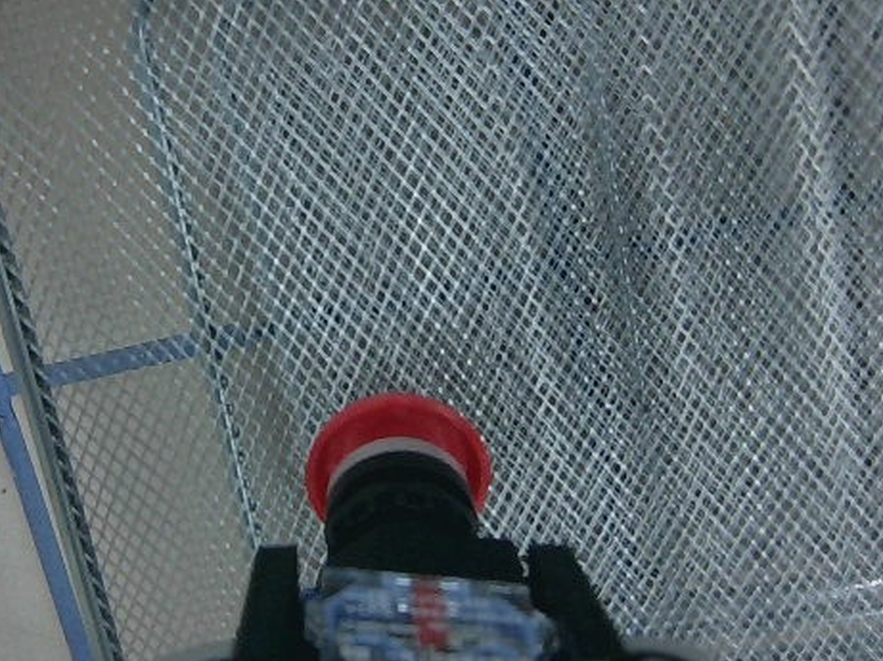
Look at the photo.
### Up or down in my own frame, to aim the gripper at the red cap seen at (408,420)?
up

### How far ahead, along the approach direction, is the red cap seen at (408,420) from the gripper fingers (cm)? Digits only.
3.9

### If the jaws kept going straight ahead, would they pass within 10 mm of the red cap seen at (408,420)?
No

